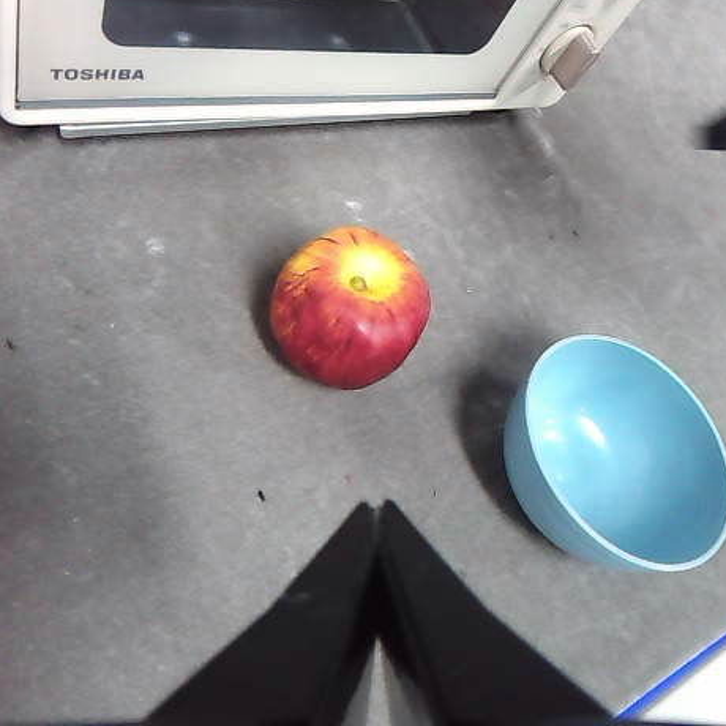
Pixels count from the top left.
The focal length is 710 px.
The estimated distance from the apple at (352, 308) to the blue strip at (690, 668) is 25.7 cm.
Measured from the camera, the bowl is 40.4 cm away.
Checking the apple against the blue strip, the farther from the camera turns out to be the blue strip.
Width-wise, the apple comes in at 7.8 cm.
